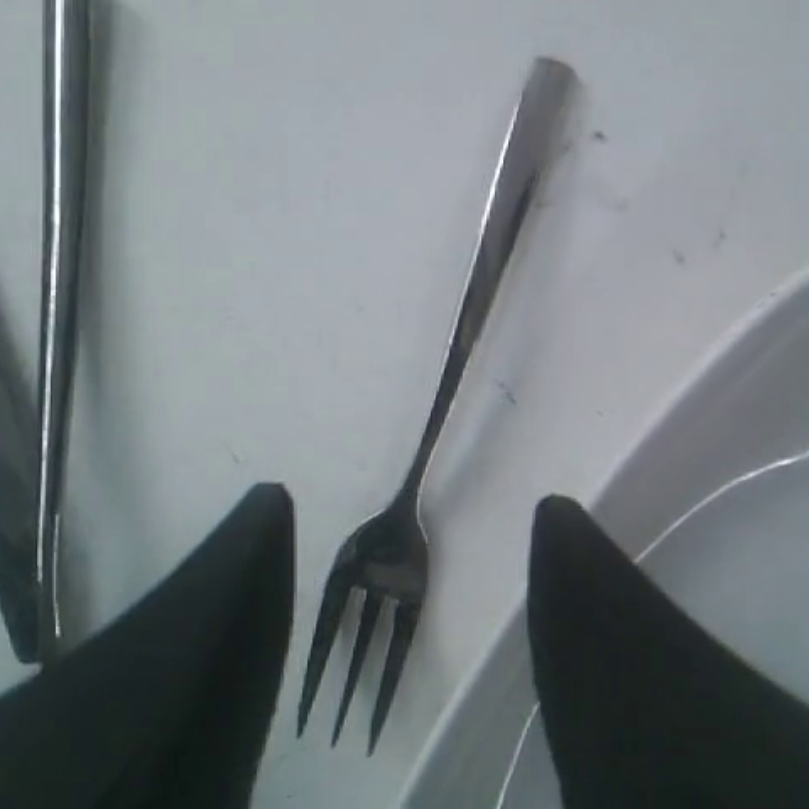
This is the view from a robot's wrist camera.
Would a person facing the camera need to reach to their left to get the large white plate at 794,558?
[A] yes
[B] no
A
To get the large white plate at 794,558 centred in the shot as soon as possible, should the camera turn right or left?
[A] right
[B] left
A
